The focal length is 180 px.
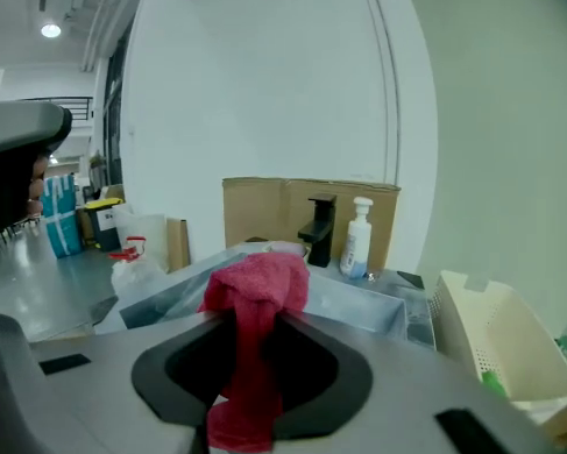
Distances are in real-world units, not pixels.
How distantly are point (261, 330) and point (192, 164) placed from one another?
892 mm

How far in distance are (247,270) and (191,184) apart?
2.860ft

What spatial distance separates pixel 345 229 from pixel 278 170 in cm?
28.3

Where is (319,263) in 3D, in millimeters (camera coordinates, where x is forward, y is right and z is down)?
(427, 89, 90)

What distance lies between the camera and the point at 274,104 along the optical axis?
51.1 centimetres

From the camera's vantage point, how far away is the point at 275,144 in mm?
548

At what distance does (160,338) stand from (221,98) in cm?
82.4

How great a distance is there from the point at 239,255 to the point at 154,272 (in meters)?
0.53

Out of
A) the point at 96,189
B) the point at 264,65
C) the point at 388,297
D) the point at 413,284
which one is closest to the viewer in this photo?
the point at 388,297

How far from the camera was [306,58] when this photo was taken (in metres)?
0.42

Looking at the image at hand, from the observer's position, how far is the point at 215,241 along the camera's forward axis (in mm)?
810

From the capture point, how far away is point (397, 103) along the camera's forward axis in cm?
34.7

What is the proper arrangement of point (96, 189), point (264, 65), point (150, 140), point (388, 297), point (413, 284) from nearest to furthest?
point (388, 297)
point (413, 284)
point (264, 65)
point (150, 140)
point (96, 189)

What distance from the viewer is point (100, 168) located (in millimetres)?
2843

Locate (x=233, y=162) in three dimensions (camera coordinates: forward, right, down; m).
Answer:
(0.646, -0.195, -0.258)

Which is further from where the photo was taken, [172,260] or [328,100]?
[172,260]

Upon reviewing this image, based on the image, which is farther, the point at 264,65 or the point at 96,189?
the point at 96,189

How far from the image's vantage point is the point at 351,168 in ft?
1.52

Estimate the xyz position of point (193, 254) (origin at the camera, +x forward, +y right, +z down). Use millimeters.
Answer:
(944, -526, 167)

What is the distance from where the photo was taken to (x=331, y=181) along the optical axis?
1.550ft

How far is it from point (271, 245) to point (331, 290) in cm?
19.9

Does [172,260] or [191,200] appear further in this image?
[172,260]

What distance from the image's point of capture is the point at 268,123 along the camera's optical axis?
53.9 centimetres
